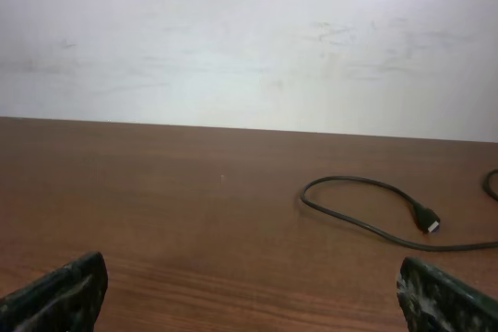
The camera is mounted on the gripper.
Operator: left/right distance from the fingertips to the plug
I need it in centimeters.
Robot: 20.5 to the right
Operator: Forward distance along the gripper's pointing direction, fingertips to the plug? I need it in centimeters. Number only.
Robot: 22.9
